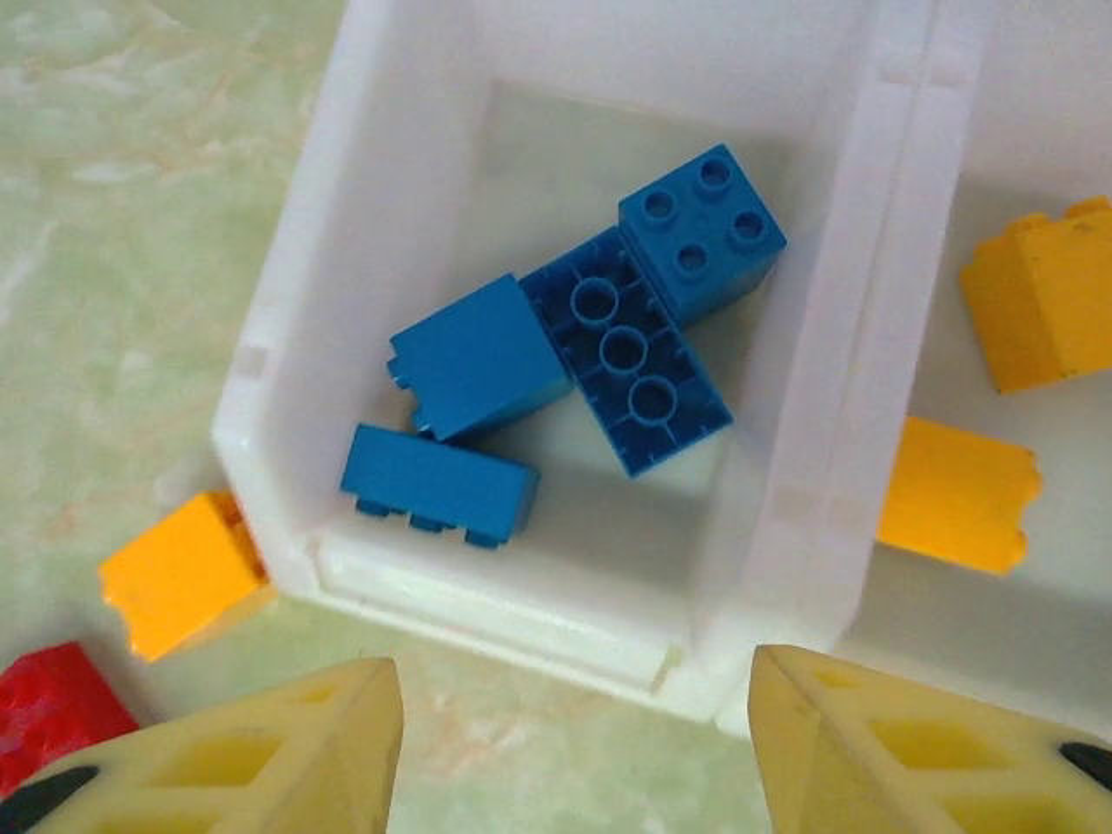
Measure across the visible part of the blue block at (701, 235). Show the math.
True size ≈ 3.4 cm
Edge pixels: (645, 271), (760, 200)
Size in pixels = √((760 - 645)² + (271 - 200)²) = 135 px
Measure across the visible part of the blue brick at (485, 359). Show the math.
True size ≈ 3.8 cm
Edge pixels: (416, 394), (543, 331)
Size in pixels = √((543 - 416)² + (394 - 331)²) = 142 px
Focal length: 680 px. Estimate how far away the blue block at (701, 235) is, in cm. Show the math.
Depth = focal length × true size / size in pixels = 680 × 3.4 / 135 = 17.1 cm
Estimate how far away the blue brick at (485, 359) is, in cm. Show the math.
Depth = focal length × true size / size in pixels = 680 × 3.8 / 142 = 18.2 cm
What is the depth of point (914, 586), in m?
0.19
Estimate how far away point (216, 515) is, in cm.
18.7
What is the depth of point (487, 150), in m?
0.22
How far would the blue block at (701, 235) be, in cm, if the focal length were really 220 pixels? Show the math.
Depth = focal length × true size / size in pixels = 220 × 3.4 / 135 = 5.5 cm
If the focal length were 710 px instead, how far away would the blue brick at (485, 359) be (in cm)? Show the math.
Depth = focal length × true size / size in pixels = 710 × 3.8 / 142 = 19.0 cm
